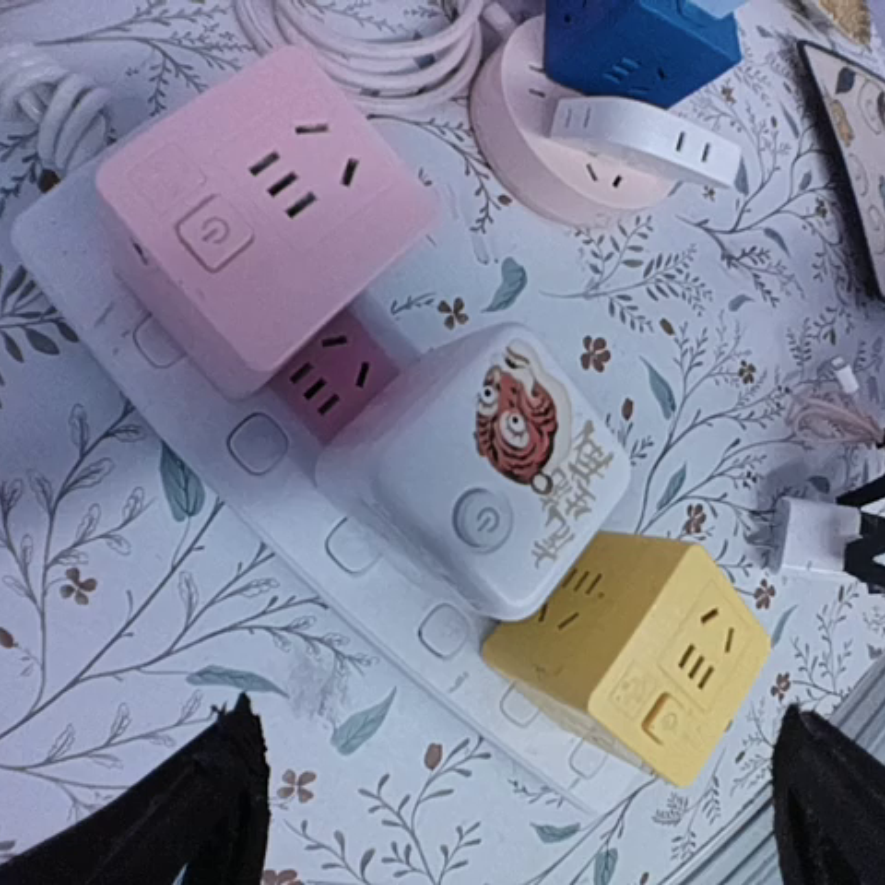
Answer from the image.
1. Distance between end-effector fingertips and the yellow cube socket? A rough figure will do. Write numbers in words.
Eight centimetres
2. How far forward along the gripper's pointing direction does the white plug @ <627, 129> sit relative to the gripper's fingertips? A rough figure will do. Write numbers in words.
Fifteen centimetres
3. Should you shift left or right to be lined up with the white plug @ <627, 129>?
Right
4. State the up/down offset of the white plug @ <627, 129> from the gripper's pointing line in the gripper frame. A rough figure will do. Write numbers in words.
Up ten centimetres
